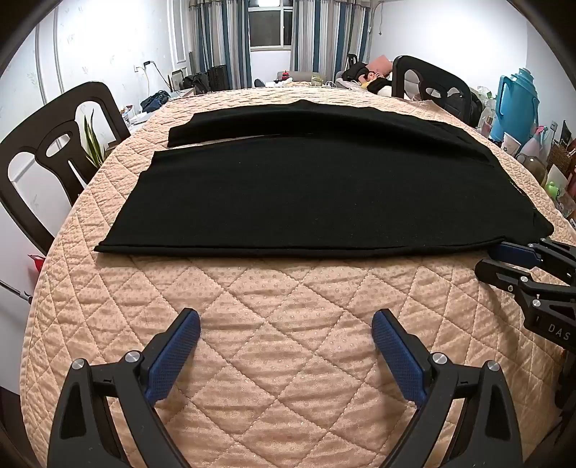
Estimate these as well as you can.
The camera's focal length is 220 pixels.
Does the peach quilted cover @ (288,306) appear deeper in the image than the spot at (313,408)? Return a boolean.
true
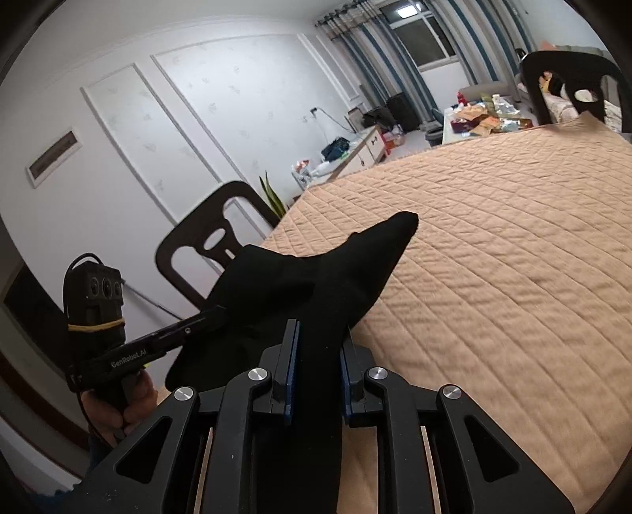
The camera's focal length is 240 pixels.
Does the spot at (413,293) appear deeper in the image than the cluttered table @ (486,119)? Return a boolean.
false
